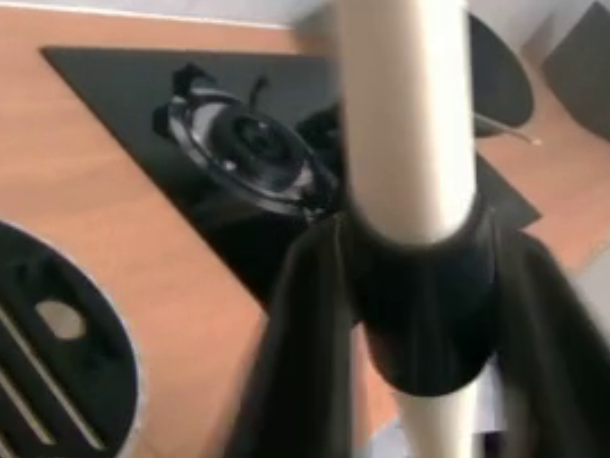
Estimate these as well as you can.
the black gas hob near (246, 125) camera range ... 0.742 meters
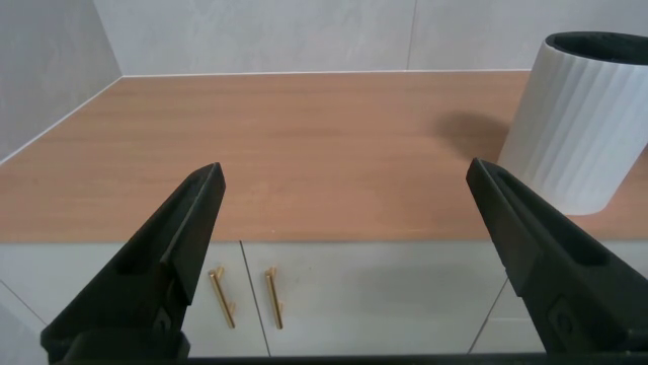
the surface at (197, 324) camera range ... 0.601 meters
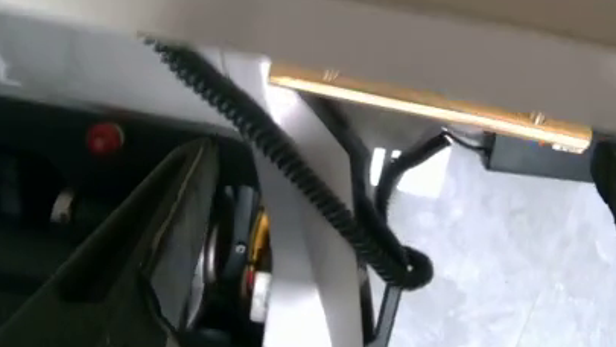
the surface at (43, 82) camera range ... 0.430 meters
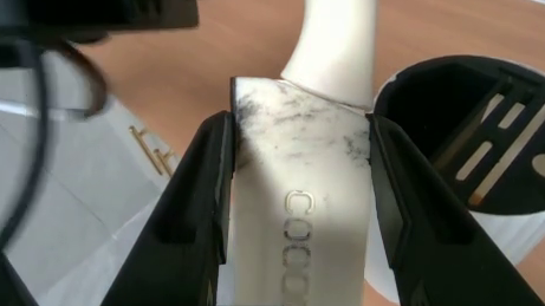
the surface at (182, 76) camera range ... 0.689 meters
